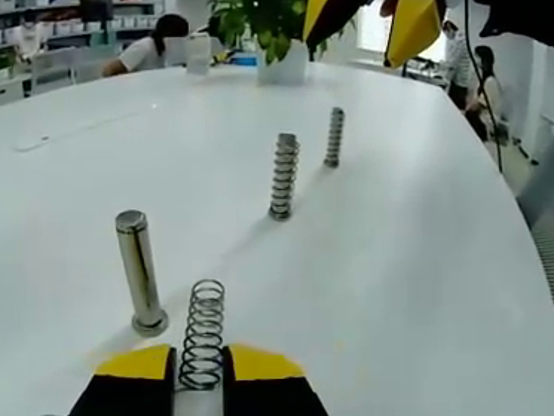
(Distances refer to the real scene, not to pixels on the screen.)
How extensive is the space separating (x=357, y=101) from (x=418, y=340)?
24.11 inches

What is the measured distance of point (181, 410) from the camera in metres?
0.096

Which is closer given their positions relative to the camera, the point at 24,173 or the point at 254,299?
the point at 254,299

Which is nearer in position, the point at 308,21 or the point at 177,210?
the point at 308,21

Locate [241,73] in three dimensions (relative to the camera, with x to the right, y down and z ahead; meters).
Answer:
(-0.108, -0.464, 1.016)

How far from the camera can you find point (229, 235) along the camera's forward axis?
0.198 metres

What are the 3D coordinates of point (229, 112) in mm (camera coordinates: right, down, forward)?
(-73, -155, 490)

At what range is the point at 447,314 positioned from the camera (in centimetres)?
15.0

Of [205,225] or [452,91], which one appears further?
[452,91]

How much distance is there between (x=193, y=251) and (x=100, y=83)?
945 mm

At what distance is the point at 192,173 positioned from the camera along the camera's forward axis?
0.273 m

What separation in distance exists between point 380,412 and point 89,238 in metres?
0.191

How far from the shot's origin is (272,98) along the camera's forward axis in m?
0.611

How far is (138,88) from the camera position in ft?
2.377

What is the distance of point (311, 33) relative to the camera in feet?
0.564

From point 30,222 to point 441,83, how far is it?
3407 millimetres

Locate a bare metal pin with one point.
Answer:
(134, 271)

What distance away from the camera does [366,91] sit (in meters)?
0.836

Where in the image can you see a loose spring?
(202, 338)
